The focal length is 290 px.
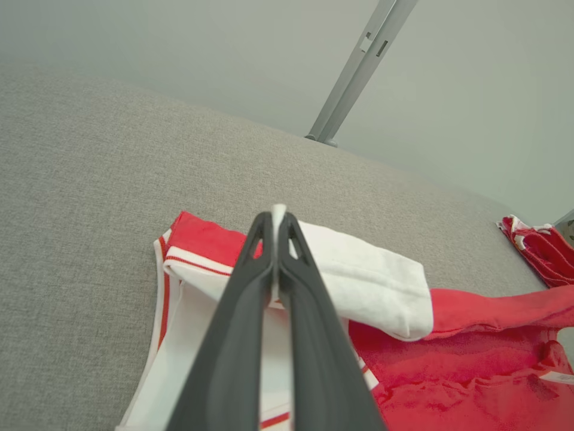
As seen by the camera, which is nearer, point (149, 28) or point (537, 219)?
point (149, 28)

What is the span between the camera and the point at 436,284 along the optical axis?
1.051 feet

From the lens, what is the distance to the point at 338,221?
1.059 feet

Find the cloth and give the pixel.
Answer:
(277, 210)

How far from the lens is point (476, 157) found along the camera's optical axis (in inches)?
35.38

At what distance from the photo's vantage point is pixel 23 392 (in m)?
0.132

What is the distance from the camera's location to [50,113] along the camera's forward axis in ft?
0.847

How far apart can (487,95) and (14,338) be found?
980mm

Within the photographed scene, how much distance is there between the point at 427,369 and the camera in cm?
24.3

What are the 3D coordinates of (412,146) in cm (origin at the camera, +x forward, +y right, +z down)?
(84.5, 35.6, -19.7)

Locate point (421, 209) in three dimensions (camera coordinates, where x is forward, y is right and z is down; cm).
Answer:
(42.8, 19.1, -0.8)

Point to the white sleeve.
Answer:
[359, 269]

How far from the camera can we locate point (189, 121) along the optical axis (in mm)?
347

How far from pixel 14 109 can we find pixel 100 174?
0.386ft

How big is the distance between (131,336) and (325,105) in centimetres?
68.2

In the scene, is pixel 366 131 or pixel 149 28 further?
pixel 366 131

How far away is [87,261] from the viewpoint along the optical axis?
183mm

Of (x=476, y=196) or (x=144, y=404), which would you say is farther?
(x=476, y=196)

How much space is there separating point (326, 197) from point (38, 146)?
28.7cm
